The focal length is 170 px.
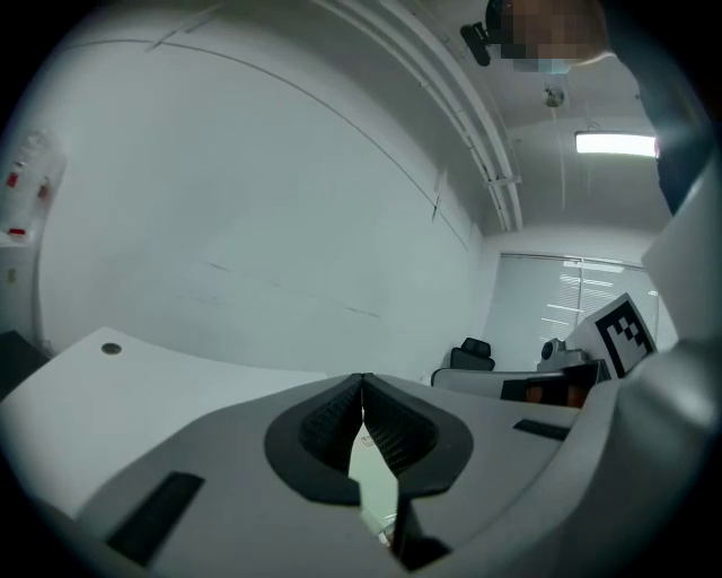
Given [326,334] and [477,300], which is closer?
[326,334]

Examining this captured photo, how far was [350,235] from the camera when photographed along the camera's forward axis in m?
0.912

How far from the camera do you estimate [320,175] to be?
75.9cm

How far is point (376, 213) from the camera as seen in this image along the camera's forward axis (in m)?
0.992

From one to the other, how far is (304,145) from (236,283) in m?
0.739

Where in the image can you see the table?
[102, 395]

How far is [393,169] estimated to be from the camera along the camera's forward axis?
1.021 metres

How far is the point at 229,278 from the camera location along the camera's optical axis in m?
0.604

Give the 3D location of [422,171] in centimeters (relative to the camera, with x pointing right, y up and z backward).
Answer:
(50.5, 98.5, -120.0)

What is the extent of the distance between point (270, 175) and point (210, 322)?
0.688m

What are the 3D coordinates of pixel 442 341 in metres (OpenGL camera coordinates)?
(0.898, -0.572, -1.737)

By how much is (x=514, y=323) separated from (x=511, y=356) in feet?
1.284

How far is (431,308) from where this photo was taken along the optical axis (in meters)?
1.493

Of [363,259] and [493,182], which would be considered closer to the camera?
[363,259]

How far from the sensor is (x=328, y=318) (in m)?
0.907

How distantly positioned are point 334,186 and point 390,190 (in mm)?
423

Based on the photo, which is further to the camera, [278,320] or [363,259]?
[363,259]

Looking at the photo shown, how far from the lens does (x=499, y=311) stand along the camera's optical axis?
1.800 m
